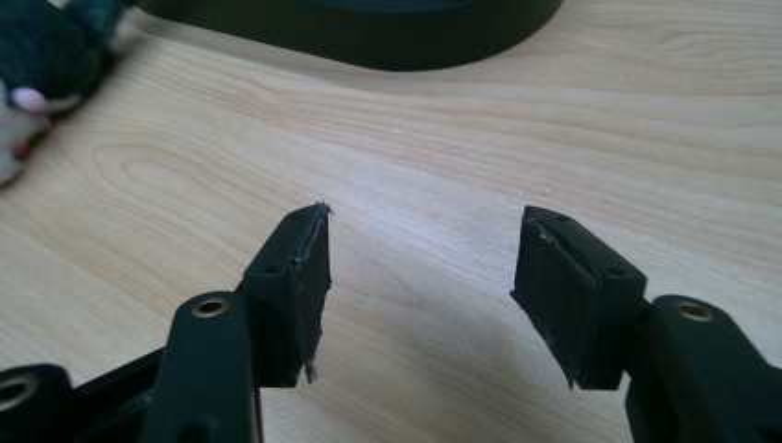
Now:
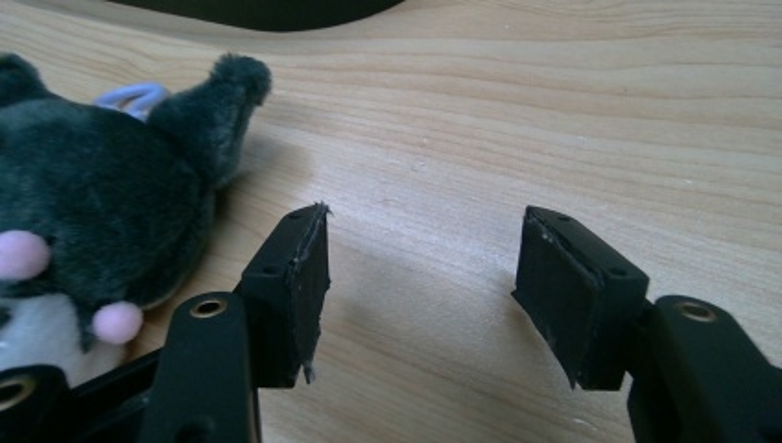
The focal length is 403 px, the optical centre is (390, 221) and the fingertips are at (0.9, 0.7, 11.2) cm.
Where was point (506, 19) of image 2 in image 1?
[619, 70]
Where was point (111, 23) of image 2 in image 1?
[230, 55]
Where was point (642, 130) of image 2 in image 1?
[772, 191]
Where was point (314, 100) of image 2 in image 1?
[433, 142]
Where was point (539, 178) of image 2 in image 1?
[661, 233]
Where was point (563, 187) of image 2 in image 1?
[684, 243]
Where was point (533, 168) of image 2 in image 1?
[657, 224]
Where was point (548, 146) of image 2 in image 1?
[673, 203]
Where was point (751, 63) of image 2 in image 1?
out of view
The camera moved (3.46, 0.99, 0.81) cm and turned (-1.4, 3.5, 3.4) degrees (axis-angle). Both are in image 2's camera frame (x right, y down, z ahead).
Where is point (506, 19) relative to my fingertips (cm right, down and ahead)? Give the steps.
Same point in image 1: (619, 70)
Lens distortion: small
With the camera's turn undone = (619, 70) rotated by (1.4, -3.5, -3.4) degrees = (580, 51)
Disparity in x = 580 - 506 = 74 px
Pixels from centre = 580 - 390 = 190 px
Depth = (focal length * move right - pixels from centre * move ahead) / disparity = (403 * 3.46 - 190 * 0.81) / 74 = (1394.38 - 153.9) / 74 = 1240.48 / 74 = 16.8 cm
Right of the camera = (x - centre x) * depth / focal length = (506 - 390) * 16.8 / 403 = 4.8 cm
Down from the camera = (y - centre y) * depth / focal length = (19 - 221) * 16.8 / 403 = -8.4 cm
From the fingertips = (right, down, depth) - fingertips = (4.8, -8.4, 16.8) - (0.9, 0.7, 11.2) = (3.9, -9.1, 5.6) cm
Is that point where the fingertips would close? no
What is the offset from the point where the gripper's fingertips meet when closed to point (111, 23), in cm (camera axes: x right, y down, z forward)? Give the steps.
Same point in image 1: (230, 55)
Lens distortion: small
With the camera's turn undone = (230, 55) rotated by (1.4, -3.5, -3.4) degrees = (189, 50)
Disparity in x = 189 - 111 = 78 px
Pixels from centre = 189 - 390 = -201 px
Depth = (focal length * move right - pixels from centre * move ahead) / disparity = (403 * 3.46 - (-201) * 0.81) / 78 = (1394.38 - (-162.81)) / 78 = 1557.19 / 78 = 20.0 cm
Right of the camera: about -14.0 cm
Down from the camera: about -9.9 cm
From the fingertips = (right, down, depth) - fingertips = (-14.0, -9.9, 20.0) - (0.9, 0.7, 11.2) = (-14.9, -10.6, 8.8) cm
Is that point where the fingertips would close? no
